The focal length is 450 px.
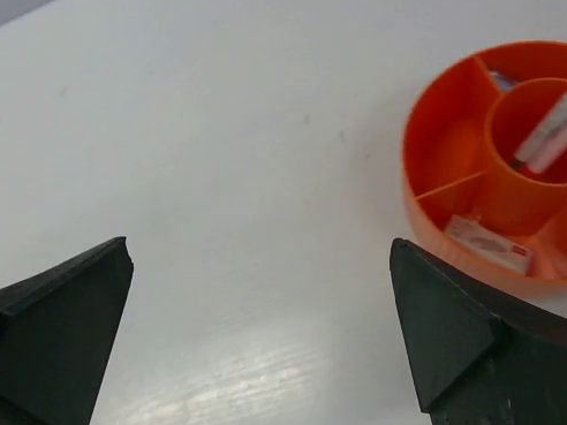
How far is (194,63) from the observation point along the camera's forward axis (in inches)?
17.98

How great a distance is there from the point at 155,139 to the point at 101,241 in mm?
108

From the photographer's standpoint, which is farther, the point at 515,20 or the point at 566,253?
the point at 515,20

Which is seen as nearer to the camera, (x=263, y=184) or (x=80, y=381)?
(x=80, y=381)

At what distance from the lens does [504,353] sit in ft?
0.253

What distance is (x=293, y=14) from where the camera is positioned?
0.447m

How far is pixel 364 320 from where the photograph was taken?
337 mm

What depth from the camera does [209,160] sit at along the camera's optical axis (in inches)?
16.30

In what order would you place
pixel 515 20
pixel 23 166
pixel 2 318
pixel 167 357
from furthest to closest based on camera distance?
pixel 23 166 > pixel 515 20 > pixel 167 357 > pixel 2 318

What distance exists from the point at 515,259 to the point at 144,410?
28.9 centimetres

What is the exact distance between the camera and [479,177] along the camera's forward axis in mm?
257

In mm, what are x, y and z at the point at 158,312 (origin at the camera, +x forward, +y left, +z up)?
(376, 104, -83)

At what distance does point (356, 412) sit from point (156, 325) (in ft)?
0.561

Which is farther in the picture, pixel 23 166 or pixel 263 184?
pixel 23 166

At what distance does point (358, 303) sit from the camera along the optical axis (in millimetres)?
342

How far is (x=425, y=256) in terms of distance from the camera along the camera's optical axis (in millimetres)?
126

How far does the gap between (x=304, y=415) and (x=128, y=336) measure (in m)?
0.157

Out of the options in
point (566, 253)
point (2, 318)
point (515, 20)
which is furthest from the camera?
point (515, 20)

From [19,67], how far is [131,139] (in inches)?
8.08

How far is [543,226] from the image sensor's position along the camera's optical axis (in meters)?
0.274

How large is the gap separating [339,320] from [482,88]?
0.189m

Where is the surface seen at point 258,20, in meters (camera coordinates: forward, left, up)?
(0.456, 0.026, 0.198)

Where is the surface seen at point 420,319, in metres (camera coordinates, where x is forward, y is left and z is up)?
(0.120, -0.036, -0.028)
